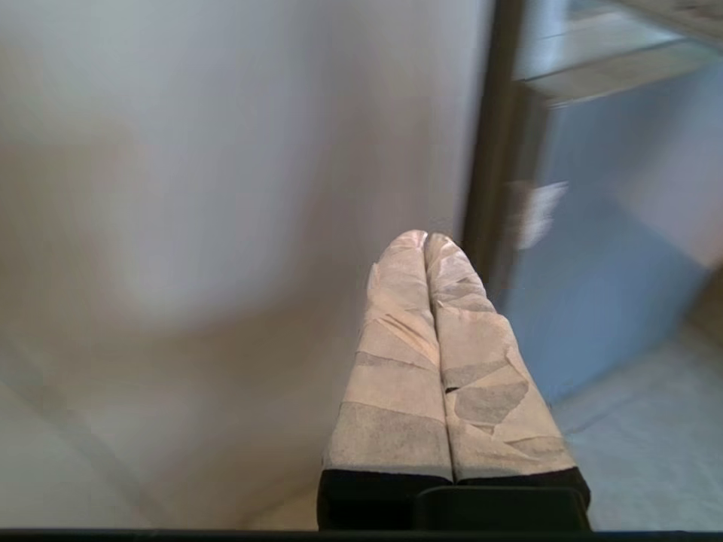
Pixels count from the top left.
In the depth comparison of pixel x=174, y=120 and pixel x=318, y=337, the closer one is pixel x=174, y=120.
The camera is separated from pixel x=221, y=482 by 33.3 inches.
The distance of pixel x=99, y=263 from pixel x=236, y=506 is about 25.3 inches.
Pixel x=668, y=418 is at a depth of 42.9 inches.
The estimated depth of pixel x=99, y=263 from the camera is 18.6 inches.
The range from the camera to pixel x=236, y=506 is 36.7 inches.
